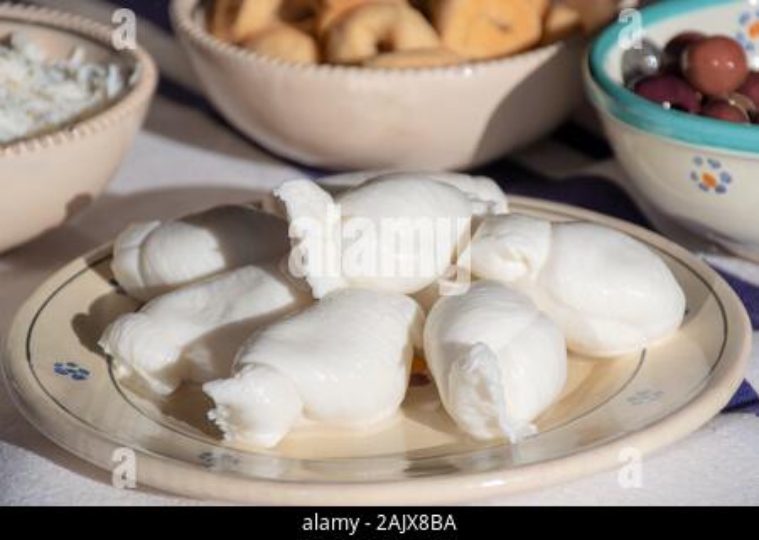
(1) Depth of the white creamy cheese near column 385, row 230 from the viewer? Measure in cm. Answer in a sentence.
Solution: The white creamy cheese near column 385, row 230 appears at a camera distance of 68.3 cm.
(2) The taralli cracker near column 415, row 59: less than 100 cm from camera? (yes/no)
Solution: Yes
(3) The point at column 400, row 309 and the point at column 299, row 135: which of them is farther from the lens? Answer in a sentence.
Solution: Between the point at column 299, row 135 and the point at column 400, row 309, the one that lies farther from the camera is the point at column 299, row 135.
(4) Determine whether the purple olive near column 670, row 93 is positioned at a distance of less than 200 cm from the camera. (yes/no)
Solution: Yes
